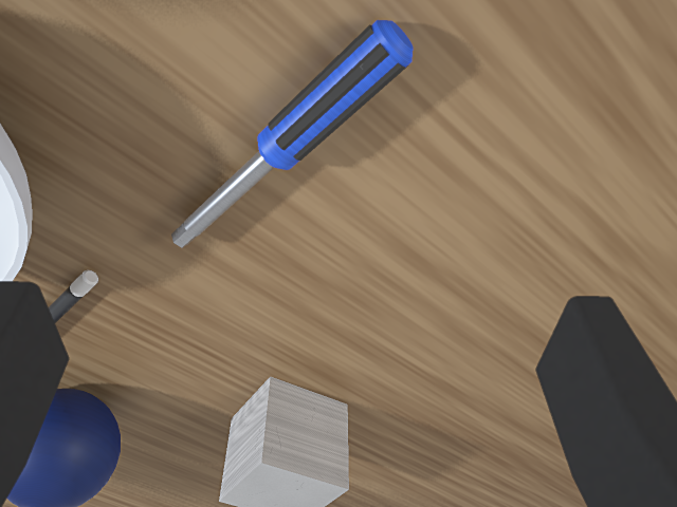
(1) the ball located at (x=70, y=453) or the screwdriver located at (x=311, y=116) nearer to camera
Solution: the screwdriver
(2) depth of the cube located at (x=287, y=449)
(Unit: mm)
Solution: 303 mm
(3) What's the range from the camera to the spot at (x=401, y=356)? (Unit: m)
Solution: 0.315 m
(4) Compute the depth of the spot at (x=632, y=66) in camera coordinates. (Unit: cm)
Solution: 20.5 cm
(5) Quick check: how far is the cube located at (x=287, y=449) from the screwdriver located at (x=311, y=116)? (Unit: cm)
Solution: 18.5 cm
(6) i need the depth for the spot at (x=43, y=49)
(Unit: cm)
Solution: 19.8 cm
